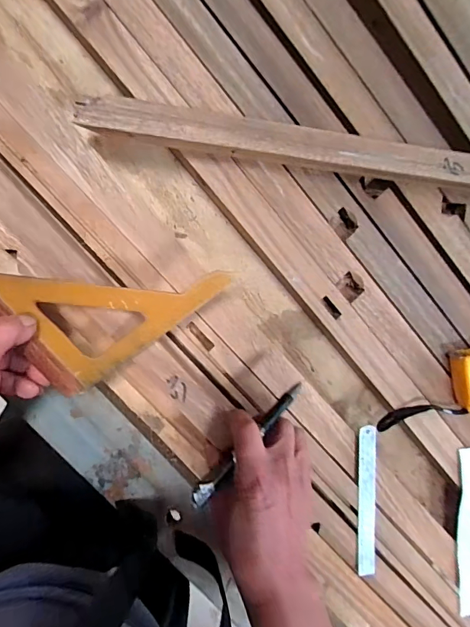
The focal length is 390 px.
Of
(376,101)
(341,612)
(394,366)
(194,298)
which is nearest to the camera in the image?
(194,298)

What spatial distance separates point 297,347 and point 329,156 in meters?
0.218

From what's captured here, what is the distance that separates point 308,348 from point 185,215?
0.210 m

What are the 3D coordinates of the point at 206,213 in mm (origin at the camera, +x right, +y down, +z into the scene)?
(-32, -112, 420)

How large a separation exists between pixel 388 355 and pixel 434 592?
294mm

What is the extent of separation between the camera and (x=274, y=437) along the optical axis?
0.367m

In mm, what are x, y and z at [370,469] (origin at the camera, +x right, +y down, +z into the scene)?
(147, 167, 465)

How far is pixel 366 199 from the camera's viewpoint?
1.342ft

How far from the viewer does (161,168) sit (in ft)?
1.310

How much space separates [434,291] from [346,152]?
0.638 ft

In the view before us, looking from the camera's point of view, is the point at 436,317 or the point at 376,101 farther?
the point at 436,317

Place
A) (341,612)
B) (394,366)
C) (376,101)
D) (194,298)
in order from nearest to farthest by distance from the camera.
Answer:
(194,298), (376,101), (394,366), (341,612)

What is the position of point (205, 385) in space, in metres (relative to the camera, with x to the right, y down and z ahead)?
(-0.031, 0.071, 0.411)

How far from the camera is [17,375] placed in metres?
0.338

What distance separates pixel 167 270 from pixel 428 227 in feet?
0.937

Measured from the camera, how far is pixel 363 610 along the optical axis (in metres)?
0.505

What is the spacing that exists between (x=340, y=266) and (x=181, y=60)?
0.856ft

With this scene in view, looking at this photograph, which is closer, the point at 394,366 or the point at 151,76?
the point at 151,76

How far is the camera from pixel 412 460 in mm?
522

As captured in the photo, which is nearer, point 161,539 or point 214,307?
point 214,307

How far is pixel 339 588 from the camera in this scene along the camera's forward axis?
49.6 centimetres

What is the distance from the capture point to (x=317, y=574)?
0.489 meters

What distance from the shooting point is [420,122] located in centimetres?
39.2
